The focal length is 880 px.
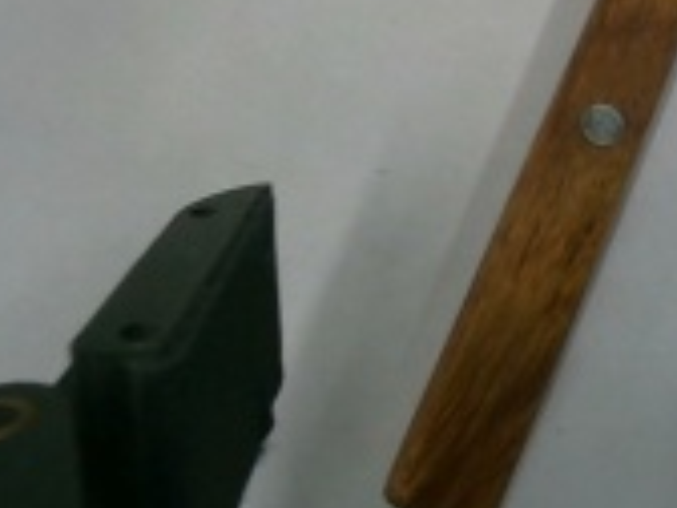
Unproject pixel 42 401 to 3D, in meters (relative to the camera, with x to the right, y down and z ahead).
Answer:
(-0.022, 0.011, 0.070)

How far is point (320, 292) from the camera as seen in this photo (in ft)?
0.442

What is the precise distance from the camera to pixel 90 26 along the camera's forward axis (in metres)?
0.137

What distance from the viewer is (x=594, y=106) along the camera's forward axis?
0.127 meters

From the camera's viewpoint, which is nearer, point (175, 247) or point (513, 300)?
point (175, 247)

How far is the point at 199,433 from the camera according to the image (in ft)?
0.243

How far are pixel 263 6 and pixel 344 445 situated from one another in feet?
0.223

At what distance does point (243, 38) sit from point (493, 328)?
58 millimetres

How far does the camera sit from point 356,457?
134mm

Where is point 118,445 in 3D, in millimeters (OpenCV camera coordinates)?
(-16, 14, 69)

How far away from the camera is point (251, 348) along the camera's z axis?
0.090 meters

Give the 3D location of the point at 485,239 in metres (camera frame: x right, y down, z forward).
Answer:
(0.023, -0.002, 0.133)

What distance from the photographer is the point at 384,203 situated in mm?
134

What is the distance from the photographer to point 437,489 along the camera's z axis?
0.129 m

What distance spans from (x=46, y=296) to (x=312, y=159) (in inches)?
1.75

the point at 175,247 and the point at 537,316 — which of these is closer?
the point at 175,247

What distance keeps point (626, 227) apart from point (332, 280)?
4.6cm

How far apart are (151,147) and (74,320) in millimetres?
28

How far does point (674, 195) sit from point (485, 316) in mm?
35

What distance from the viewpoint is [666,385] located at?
5.15 inches
